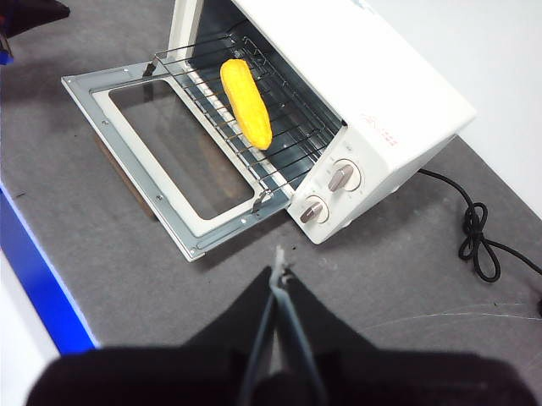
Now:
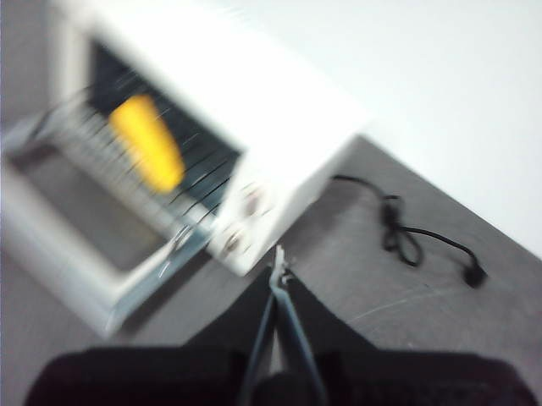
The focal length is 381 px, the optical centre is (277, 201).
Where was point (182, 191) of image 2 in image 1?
[269, 155]
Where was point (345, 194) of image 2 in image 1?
[428, 192]
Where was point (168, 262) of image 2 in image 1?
[247, 217]
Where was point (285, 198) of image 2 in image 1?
[379, 178]
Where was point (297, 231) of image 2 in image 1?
[372, 217]
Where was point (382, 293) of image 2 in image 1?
[447, 299]
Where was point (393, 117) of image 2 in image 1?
[499, 122]
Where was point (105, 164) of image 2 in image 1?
[206, 112]
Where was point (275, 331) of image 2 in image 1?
on the gripper
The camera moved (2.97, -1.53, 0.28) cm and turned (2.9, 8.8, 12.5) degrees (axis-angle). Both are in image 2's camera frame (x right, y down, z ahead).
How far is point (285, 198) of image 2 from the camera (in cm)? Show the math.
In image 1: (379, 178)
Lens distortion: small
Corrected for the turn = (379, 178) rotated by (-2.9, -8.8, -12.5) degrees = (314, 183)
Shift in x = 314 - 285 = 29 px
Pixels from centre = 314 - 277 = 37 px
Depth = (focal length × move right - pixels from centre × move ahead) / shift = (381 × 2.97 - 37 × 0.28) / 29 = (1131.57 - 10.36) / 29 = 1121.21 / 29 = 38.7 cm
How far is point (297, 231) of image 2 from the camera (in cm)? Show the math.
In image 1: (372, 217)
Lens distortion: small
Corrected for the turn = (372, 217) rotated by (-2.9, -8.8, -12.5) degrees = (315, 221)
Shift in x = 315 - 297 = 18 px
Pixels from centre = 315 - 277 = 38 px
Depth = (focal length × move right - pixels from centre × move ahead) / shift = (381 × 2.97 - 38 × 0.28) / 18 = (1131.57 - 10.64) / 18 = 1120.93 / 18 = 62.3 cm
